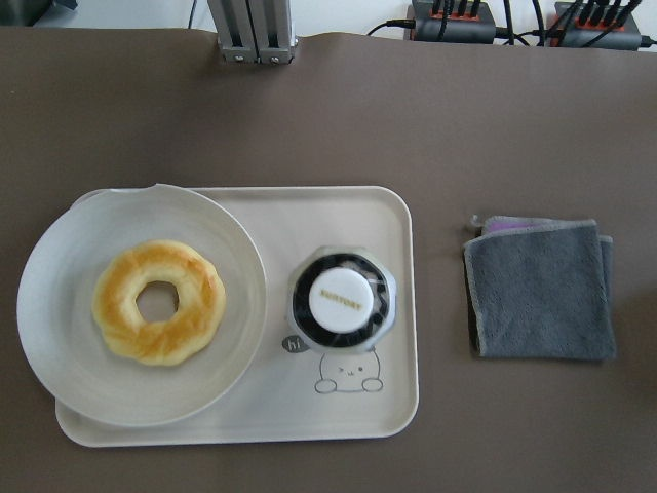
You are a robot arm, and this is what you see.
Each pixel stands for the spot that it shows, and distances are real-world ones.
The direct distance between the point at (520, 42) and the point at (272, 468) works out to 51.9 cm.
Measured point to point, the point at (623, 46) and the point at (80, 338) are 63.7 cm apart.
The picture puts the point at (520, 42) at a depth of 54.2 cm.
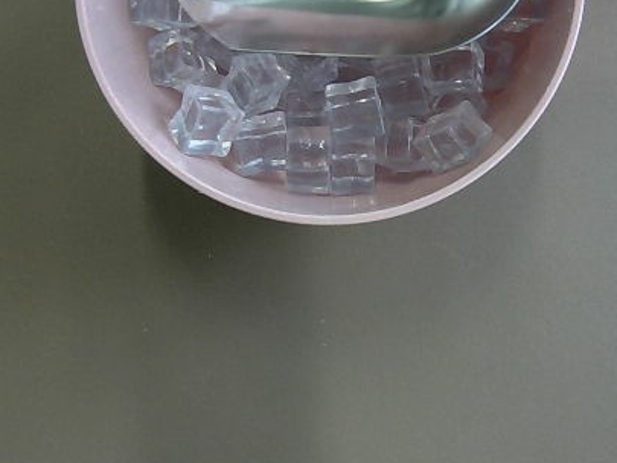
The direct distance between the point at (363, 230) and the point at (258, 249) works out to 5.5 cm.
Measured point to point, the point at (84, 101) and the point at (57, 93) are 1.5 cm apart.
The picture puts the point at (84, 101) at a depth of 37.5 cm.
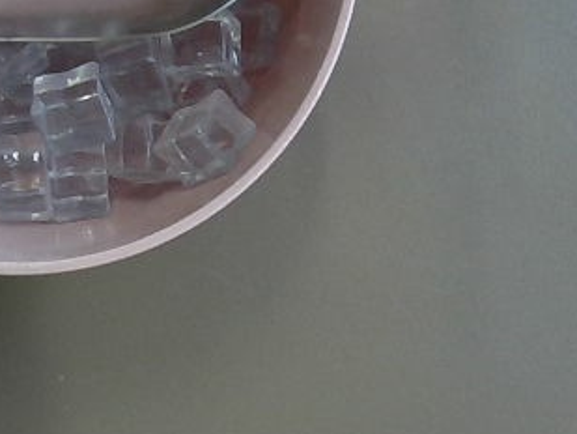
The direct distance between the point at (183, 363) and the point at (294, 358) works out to 4.4 cm.
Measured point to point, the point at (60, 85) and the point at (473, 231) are 17.6 cm apart.
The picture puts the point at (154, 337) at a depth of 33.9 cm.
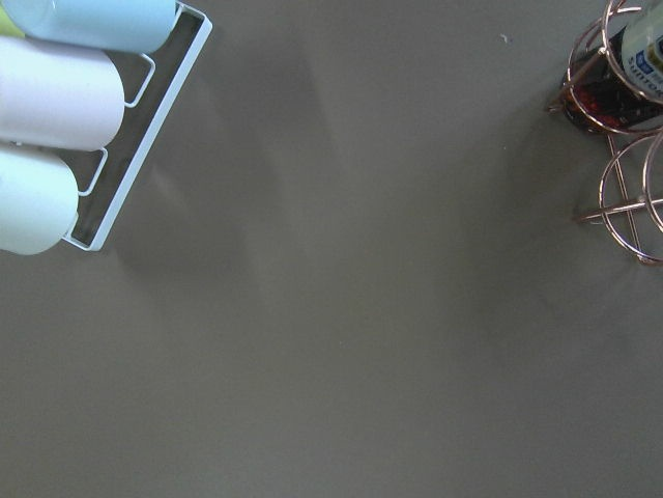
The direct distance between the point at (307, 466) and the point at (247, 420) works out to 6.1 cm.
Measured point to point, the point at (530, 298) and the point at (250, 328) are 22.7 cm apart.
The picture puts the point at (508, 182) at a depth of 38.2 cm.
